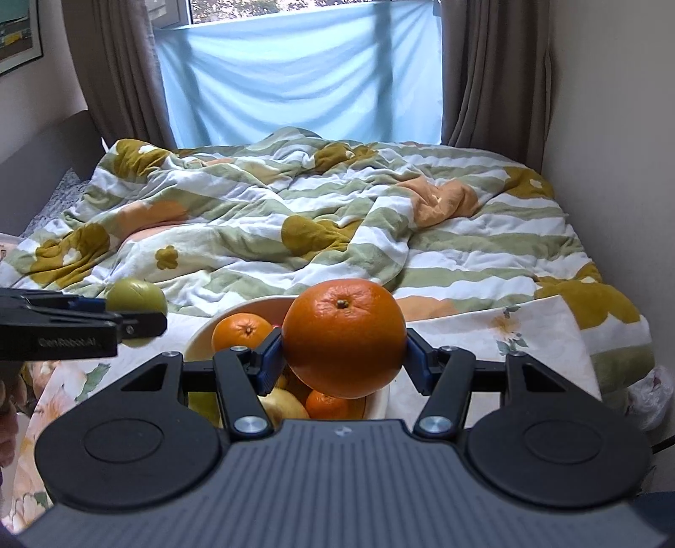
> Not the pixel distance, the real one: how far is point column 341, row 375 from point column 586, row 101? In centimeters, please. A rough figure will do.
Approx. 109 cm
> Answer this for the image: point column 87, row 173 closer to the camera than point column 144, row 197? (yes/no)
No
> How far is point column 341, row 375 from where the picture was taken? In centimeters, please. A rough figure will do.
Approx. 11 cm
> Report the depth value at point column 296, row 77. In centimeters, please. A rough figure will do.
Approx. 118 cm
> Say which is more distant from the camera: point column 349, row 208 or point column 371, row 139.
Point column 371, row 139
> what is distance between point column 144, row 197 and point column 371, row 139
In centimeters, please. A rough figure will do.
Approx. 97 cm
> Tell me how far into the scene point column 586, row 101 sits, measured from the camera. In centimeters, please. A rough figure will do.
Approx. 66 cm
